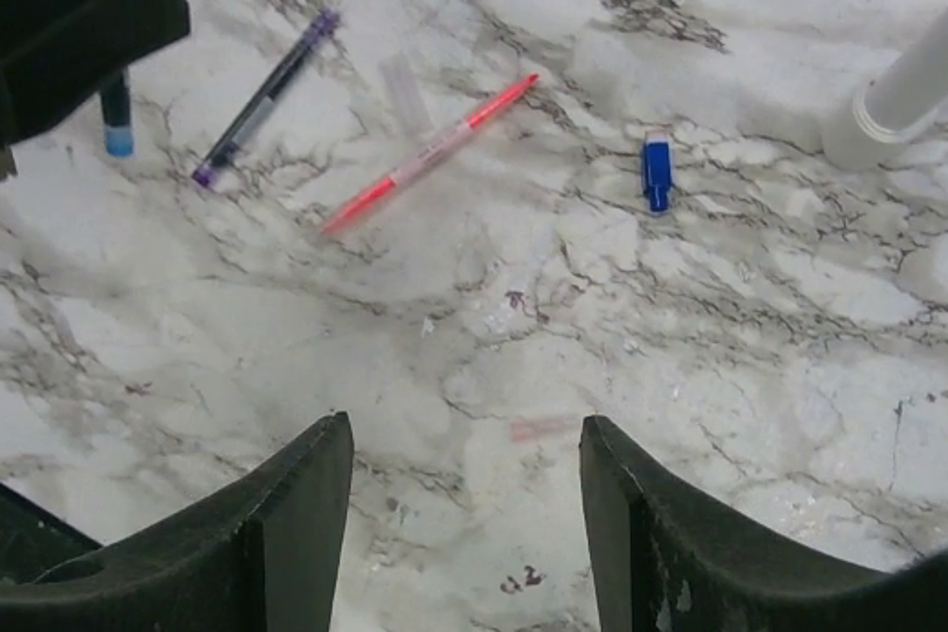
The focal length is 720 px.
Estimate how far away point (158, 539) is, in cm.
8.6
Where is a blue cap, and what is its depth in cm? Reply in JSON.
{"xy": [117, 136], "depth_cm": 24.6}
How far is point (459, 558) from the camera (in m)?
0.348
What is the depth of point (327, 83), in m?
0.381
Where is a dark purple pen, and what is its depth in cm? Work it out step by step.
Location: (263, 99)
Endpoints: (199, 184), (334, 11)
Span in pixels = sqrt((334 - 199)^2 + (184 - 11)^2) = 219 px
True span: about 11.8 cm
Depth = focal length * true span / span in pixels = 720 * 11.8 / 219 = 38.8 cm
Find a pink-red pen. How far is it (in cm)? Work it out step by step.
Location: (442, 145)
Endpoints: (326, 230), (536, 75)
Span in pixels = sqrt((536 - 326)^2 + (230 - 75)^2) = 261 px
True span: about 13.5 cm
Depth = focal length * true span / span in pixels = 720 * 13.5 / 261 = 37.2 cm
